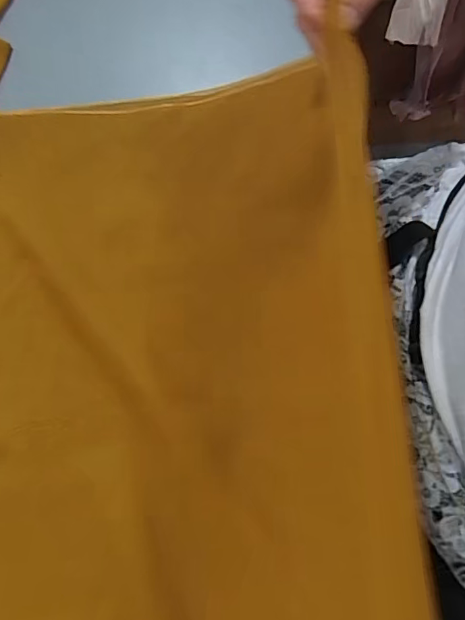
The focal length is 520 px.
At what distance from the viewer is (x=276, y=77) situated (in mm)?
411

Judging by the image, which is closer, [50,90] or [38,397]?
[38,397]

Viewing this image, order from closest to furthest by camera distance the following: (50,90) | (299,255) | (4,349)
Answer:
(299,255) < (4,349) < (50,90)

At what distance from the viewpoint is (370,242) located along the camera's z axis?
38.7cm

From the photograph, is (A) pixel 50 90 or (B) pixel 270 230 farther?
(A) pixel 50 90

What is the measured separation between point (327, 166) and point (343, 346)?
136 millimetres

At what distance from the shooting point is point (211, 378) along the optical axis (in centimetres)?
41.5

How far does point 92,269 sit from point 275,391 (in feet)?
0.57

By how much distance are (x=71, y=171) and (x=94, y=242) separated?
0.227 feet

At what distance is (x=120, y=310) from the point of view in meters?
0.43

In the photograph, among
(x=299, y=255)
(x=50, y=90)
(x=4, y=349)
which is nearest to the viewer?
(x=299, y=255)

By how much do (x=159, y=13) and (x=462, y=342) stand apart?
0.55m

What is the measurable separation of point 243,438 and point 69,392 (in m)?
0.14

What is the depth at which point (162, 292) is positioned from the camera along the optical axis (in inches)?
16.86

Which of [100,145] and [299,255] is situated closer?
[299,255]

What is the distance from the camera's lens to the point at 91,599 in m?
0.41

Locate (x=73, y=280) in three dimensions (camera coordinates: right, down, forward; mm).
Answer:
(-122, -29, 441)

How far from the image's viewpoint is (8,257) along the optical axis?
44.9 cm

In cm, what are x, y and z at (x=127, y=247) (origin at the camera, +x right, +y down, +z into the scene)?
(-8.2, -5.5, 43.9)

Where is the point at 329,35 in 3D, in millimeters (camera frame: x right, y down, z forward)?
(62, -178, 306)

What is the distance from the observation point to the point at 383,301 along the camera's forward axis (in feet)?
1.30

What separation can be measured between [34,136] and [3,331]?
0.17 meters

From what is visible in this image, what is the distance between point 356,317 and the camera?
1.305ft
